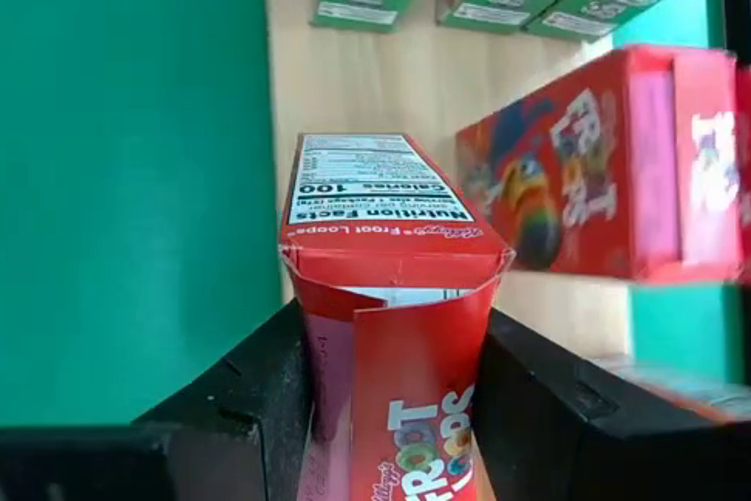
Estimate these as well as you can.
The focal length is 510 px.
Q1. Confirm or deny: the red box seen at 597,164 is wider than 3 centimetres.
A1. Yes

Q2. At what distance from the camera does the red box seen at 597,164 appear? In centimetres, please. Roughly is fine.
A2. 17

